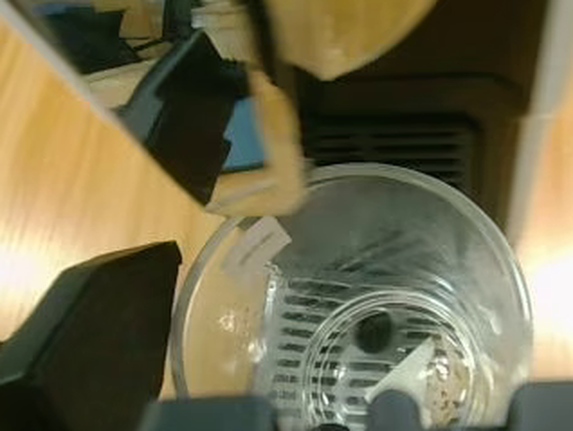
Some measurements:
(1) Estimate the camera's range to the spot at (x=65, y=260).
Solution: That's 27.4 centimetres.
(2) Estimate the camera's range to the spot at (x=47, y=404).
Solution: That's 7.6 centimetres.
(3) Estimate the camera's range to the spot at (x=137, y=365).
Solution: That's 9.8 centimetres.
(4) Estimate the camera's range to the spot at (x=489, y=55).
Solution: That's 9.5 centimetres.
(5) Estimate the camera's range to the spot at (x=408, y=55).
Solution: That's 9.8 centimetres.
